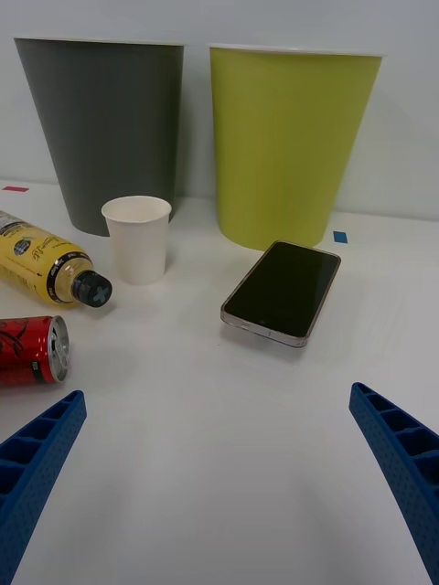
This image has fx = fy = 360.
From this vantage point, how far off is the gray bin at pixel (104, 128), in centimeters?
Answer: 41.3 cm.
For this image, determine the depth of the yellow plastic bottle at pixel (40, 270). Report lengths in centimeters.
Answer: 33.4 cm.
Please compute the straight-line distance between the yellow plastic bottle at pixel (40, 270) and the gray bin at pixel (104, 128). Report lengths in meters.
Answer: 0.191 m.
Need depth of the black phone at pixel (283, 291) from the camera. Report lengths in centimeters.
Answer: 34.2 cm.
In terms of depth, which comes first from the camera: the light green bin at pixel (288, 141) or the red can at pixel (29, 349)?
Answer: The red can.
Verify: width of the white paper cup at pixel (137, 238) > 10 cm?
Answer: No.
